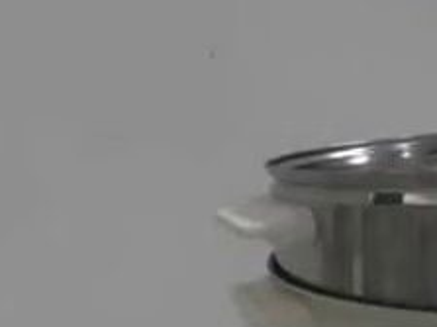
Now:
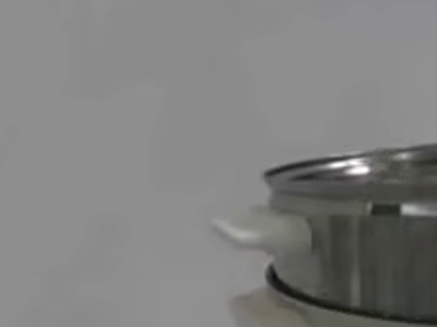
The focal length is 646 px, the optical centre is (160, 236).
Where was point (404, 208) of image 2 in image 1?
[406, 197]
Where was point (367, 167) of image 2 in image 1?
[368, 157]
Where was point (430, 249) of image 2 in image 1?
[432, 238]
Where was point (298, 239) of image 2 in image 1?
[301, 228]
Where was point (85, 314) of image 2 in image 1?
[85, 303]
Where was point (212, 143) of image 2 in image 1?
[211, 133]
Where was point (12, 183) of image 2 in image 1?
[12, 172]
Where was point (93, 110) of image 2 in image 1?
[92, 100]
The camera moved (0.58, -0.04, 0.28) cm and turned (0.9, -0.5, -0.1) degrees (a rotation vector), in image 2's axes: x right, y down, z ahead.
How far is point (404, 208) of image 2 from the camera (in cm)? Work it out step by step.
Same point in image 1: (406, 197)
Lens distortion: small
With the camera's turn undone = (406, 197) rotated by (-0.9, 0.5, 0.1) degrees = (412, 207)
Disparity in x = 412 - 404 = 8 px, too small to triangulate
Estimated depth ≈ 31.1 cm
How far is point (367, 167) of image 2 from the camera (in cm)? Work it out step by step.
Same point in image 1: (368, 157)
Lens distortion: small
With the camera's turn undone = (368, 157) rotated by (-0.9, 0.5, 0.1) degrees = (374, 167)
Disparity in x = 374 - 367 = 7 px, too small to triangulate
Estimated depth ≈ 49.2 cm
